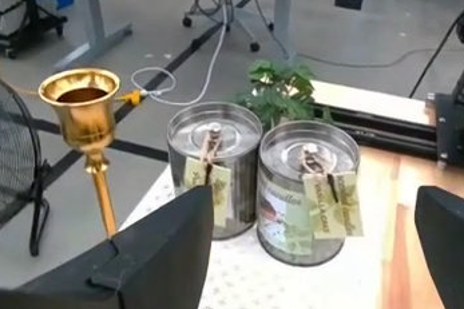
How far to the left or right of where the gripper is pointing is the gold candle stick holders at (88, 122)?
9.1 centimetres to the left.
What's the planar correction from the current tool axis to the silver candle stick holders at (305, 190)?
It's 0.7 centimetres to the right and 8.2 centimetres down in the gripper's frame.
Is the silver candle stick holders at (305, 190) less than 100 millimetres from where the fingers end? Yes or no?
no
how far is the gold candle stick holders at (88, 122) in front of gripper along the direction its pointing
About 7.8 centimetres, forward only.
